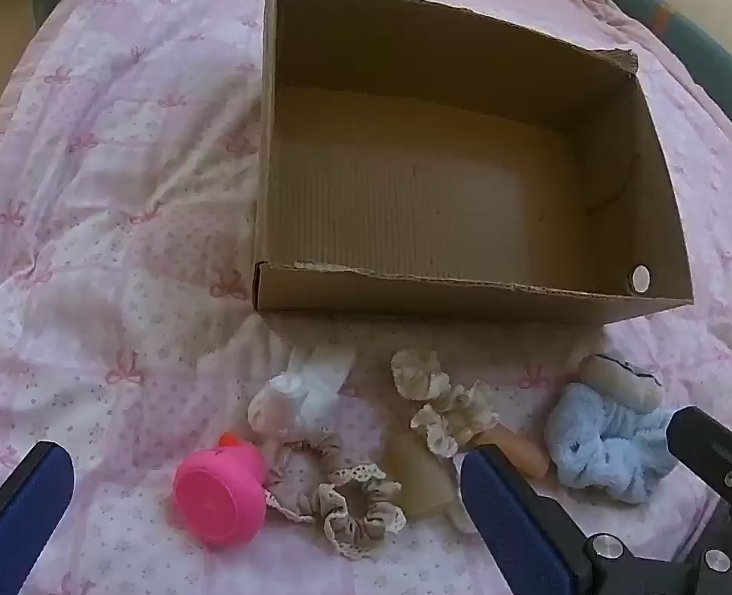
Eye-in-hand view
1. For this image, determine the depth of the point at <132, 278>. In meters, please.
0.24 meters
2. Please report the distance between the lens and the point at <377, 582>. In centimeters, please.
19 centimeters
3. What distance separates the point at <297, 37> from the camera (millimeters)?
272 millimeters
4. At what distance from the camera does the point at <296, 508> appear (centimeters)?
20 centimeters
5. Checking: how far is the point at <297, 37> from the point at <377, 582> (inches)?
13 inches
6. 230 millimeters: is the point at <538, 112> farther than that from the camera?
yes
